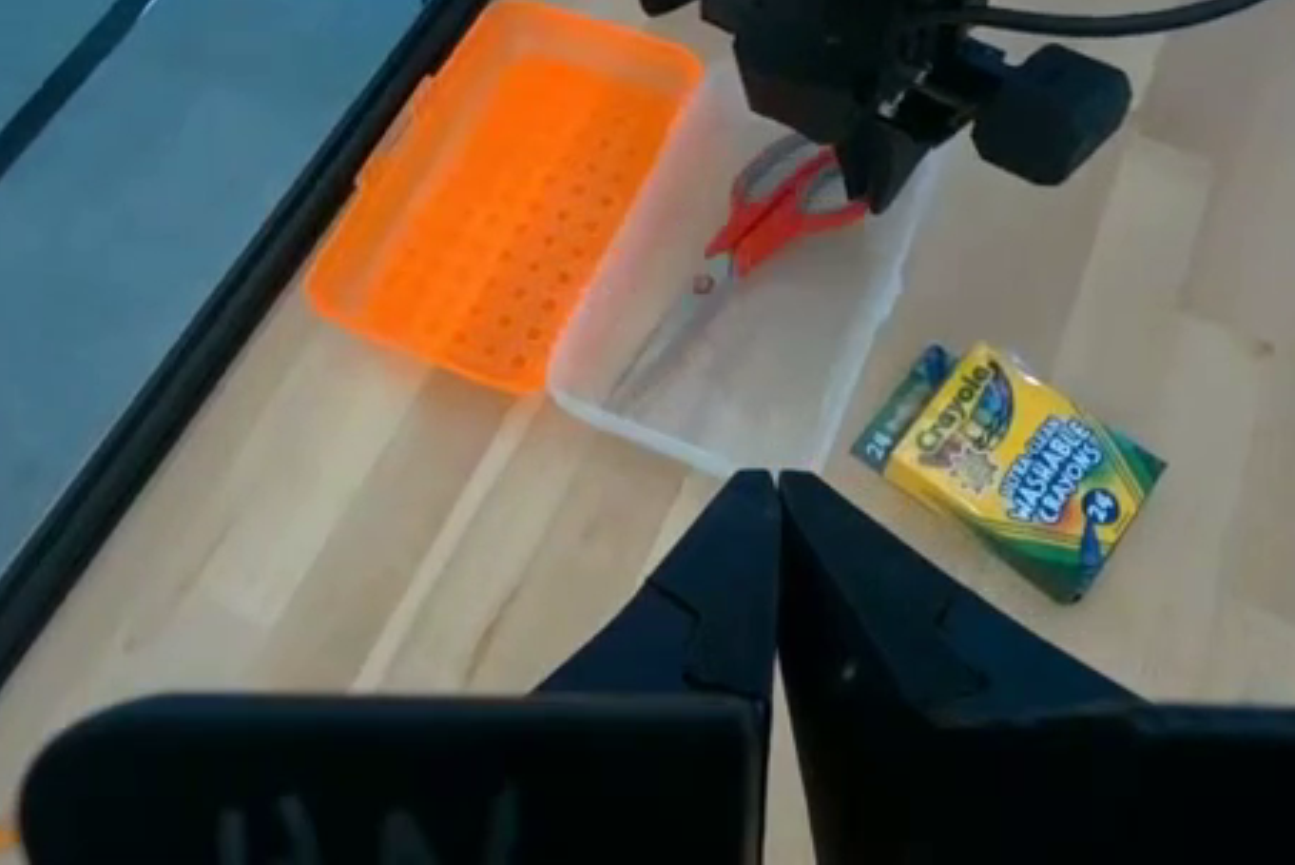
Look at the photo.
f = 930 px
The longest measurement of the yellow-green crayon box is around 4.6 inches.
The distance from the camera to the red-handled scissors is 19.0 inches.
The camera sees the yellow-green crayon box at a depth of 16.0 inches.
